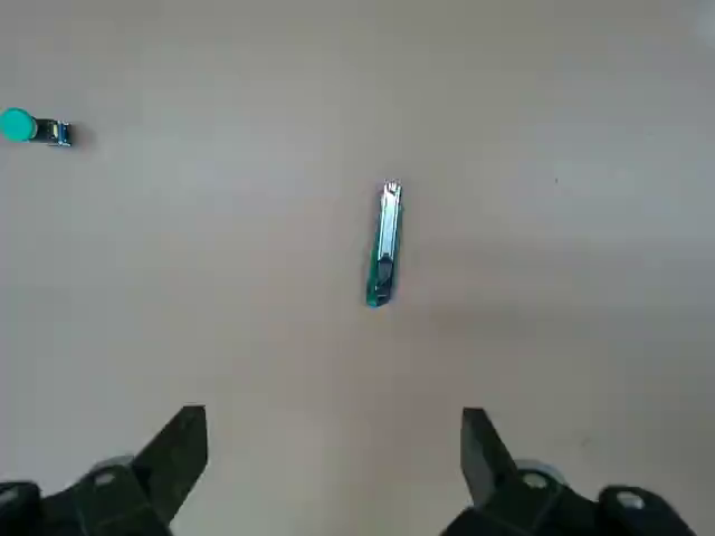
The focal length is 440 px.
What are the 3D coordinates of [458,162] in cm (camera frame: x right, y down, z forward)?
(13.5, -15.2, 59.0)

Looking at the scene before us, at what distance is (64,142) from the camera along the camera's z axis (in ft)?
1.85

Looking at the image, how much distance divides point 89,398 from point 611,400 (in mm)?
772

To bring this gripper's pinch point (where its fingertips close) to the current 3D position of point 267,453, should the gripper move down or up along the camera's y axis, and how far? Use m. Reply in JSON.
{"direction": "down", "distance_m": 0.219}

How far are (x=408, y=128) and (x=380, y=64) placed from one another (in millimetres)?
92

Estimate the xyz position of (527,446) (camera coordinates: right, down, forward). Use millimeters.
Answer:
(252, 257, 644)

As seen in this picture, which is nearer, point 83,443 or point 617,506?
point 617,506

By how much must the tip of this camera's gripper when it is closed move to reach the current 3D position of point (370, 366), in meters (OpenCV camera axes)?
(0.024, 0.084, 0.473)

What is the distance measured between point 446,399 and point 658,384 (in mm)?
311

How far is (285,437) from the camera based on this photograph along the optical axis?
2.112 ft

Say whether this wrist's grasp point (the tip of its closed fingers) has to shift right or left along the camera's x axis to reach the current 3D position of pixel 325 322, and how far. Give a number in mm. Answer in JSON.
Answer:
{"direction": "left", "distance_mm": 40}

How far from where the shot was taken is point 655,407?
0.63m

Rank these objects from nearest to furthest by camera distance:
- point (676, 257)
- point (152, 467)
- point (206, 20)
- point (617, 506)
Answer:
point (617, 506)
point (152, 467)
point (206, 20)
point (676, 257)

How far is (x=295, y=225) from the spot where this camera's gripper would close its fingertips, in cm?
46.9

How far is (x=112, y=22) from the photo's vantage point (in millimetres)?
564

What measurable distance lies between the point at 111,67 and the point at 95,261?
26.4 cm

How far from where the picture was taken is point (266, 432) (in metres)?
0.64

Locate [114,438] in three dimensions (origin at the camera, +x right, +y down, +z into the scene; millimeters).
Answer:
(-369, 248, 647)

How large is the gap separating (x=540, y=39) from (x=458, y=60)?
0.11m

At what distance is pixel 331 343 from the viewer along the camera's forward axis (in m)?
0.62

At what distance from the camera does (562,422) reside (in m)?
0.64

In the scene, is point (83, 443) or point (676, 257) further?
point (83, 443)

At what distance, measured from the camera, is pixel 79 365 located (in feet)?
2.07

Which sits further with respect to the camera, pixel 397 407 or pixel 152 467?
pixel 397 407

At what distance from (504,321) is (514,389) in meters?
0.10

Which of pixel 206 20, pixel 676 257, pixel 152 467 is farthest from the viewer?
pixel 676 257

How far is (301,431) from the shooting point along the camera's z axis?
0.64 metres
